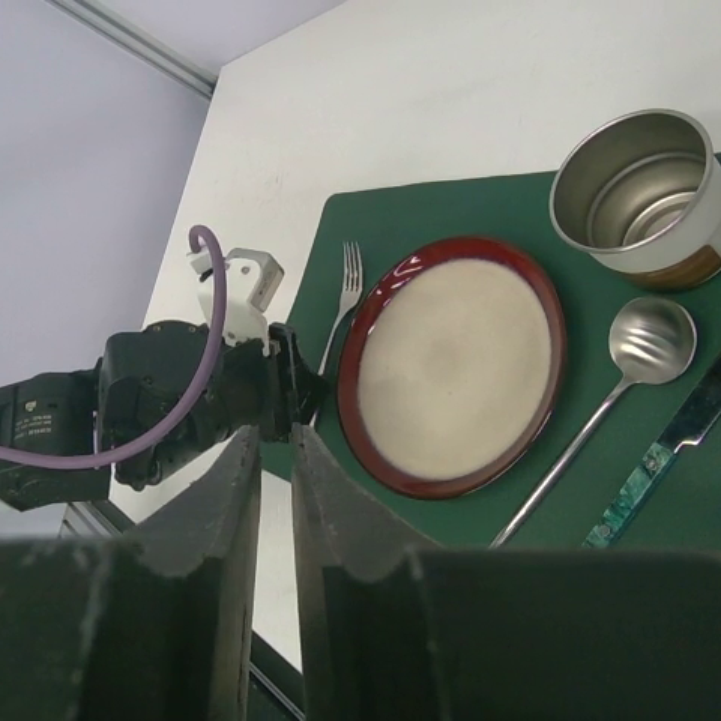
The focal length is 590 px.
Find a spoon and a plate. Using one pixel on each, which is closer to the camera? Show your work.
Spoon: pixel (651, 331), depth: about 32.7 cm
Plate: pixel (535, 406), depth: about 38.3 cm
Depths: 32.7 < 38.3
Closer: spoon
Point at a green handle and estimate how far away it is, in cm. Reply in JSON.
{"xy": [648, 473], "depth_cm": 32.6}
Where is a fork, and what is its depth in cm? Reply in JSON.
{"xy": [350, 292], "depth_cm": 55.8}
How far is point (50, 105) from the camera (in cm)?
86.9
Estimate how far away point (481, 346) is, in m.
0.425
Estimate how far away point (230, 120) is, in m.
0.866
